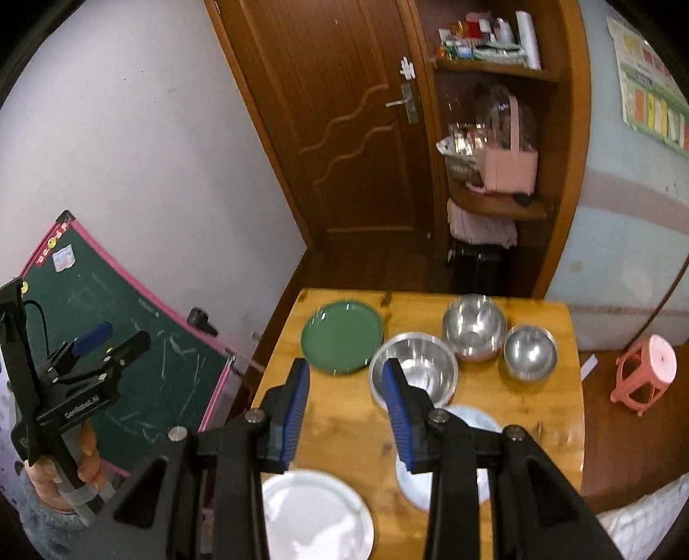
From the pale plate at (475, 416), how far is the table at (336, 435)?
roughly 0.242 m
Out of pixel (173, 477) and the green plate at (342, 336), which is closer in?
pixel (173, 477)
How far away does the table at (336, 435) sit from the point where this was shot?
roughly 0.425 m
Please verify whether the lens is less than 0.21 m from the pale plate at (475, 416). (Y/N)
N
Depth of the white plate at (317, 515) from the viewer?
roughly 0.323 m
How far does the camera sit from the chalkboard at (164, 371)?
roughly 0.575 m
